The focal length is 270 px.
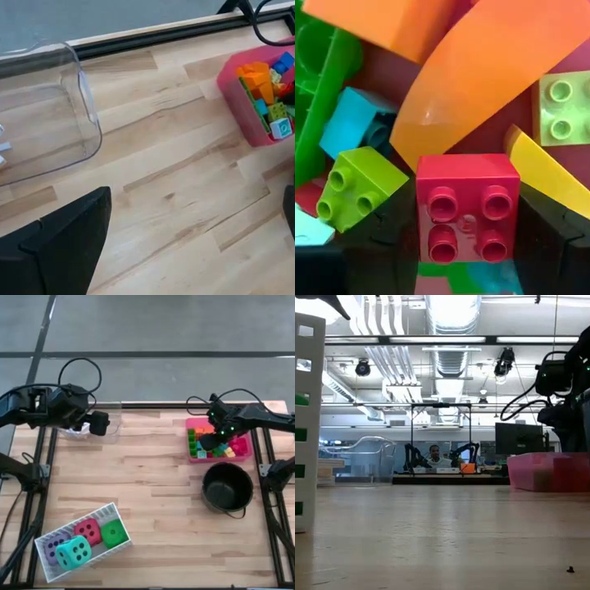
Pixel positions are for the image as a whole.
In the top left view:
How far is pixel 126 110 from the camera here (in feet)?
1.553

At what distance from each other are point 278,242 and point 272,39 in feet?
1.531

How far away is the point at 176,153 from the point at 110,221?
163 millimetres

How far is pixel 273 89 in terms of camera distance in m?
0.533

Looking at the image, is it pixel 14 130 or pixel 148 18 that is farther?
pixel 148 18

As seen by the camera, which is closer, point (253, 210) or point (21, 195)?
point (21, 195)

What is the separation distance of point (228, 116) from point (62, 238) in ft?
1.638

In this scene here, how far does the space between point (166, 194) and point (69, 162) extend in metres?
0.167

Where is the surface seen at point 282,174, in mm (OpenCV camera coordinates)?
(281, 55, 527)

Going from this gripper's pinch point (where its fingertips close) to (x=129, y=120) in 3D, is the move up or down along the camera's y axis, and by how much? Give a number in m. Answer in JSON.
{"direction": "up", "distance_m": 0.067}

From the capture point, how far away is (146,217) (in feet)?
1.430

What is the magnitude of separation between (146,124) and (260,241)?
303 mm

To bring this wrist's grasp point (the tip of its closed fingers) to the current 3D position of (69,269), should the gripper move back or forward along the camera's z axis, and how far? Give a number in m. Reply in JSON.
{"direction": "back", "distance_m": 0.032}

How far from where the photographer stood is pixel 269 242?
0.481m

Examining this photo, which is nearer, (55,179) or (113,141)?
(55,179)

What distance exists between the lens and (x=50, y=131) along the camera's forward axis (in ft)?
1.415

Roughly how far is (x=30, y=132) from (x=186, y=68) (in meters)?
0.308

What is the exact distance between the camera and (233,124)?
0.526 m

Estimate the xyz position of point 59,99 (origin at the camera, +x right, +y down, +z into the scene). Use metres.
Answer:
(-0.142, -0.078, 0.448)

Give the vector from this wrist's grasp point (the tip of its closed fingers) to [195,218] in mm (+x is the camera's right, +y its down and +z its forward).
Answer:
(63, 104, 349)

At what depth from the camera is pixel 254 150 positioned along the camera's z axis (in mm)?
523

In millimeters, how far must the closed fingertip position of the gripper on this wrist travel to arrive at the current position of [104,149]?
351

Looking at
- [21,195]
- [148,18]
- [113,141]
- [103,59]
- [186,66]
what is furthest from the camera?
[148,18]

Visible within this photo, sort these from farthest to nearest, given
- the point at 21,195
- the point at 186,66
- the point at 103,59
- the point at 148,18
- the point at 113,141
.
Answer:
the point at 148,18 → the point at 186,66 → the point at 103,59 → the point at 113,141 → the point at 21,195

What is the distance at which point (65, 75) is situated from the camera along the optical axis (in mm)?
461

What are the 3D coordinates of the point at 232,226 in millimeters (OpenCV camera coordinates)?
(155, 145, 470)

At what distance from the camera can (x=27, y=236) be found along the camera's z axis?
0.068 metres
